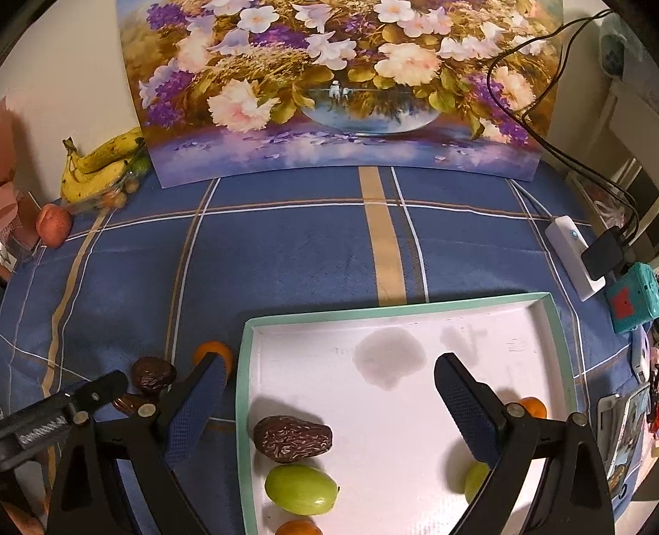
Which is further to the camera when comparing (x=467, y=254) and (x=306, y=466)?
(x=467, y=254)

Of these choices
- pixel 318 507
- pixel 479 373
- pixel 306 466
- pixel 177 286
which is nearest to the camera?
pixel 318 507

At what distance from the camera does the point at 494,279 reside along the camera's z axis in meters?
0.235

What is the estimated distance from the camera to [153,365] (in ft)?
0.589

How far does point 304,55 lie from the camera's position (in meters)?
0.221

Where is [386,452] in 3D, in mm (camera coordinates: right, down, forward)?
(44, 142, 162)

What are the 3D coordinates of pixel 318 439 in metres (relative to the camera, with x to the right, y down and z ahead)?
(-0.008, 0.118, 0.153)

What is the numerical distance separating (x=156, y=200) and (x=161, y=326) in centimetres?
20.6

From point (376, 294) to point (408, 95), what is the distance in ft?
0.781

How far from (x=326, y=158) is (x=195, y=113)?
0.183 metres

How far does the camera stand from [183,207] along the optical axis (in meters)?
0.302

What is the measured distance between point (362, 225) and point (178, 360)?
0.226 meters

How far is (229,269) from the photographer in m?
0.250

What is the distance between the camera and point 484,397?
0.228 feet

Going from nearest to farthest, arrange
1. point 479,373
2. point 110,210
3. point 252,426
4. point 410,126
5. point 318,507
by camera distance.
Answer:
point 318,507, point 252,426, point 479,373, point 410,126, point 110,210

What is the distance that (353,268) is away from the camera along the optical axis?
0.794 ft

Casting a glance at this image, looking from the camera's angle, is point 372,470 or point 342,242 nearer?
point 372,470

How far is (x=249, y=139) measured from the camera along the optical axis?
0.966 ft

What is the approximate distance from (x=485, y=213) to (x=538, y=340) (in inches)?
6.58

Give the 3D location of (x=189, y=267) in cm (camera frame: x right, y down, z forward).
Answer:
(-14.9, -0.1, 25.2)

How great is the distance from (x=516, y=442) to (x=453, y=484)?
0.164 metres

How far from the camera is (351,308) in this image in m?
0.224

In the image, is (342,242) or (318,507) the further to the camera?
(342,242)
